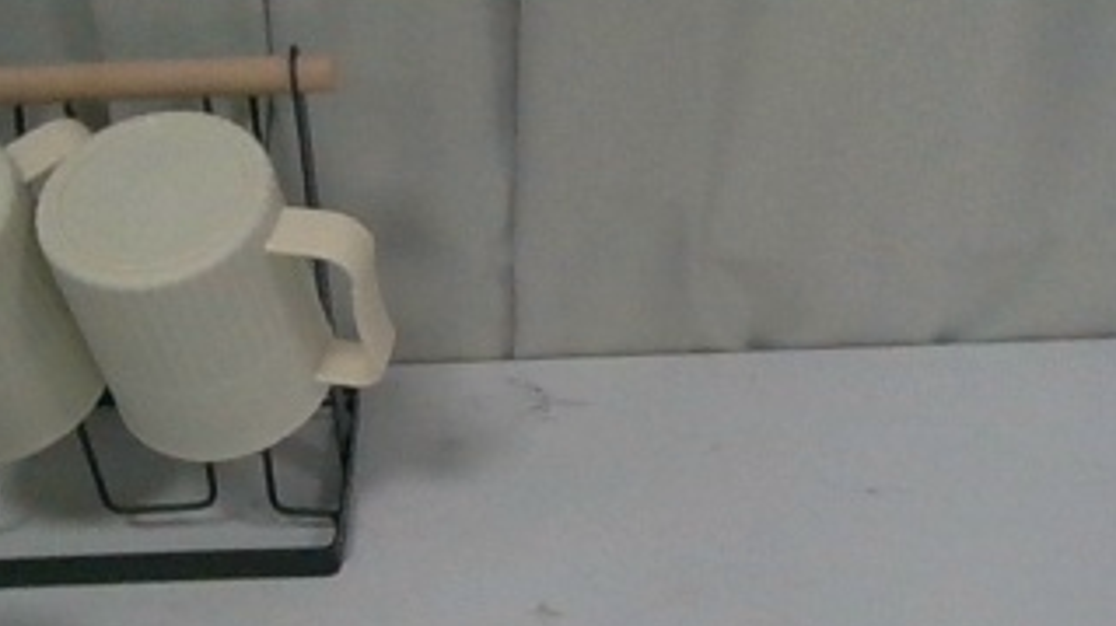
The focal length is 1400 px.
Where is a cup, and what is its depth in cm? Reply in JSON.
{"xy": [176, 243], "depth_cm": 42.2}
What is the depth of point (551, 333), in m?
0.64
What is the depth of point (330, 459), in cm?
57.5
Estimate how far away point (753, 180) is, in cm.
58.6
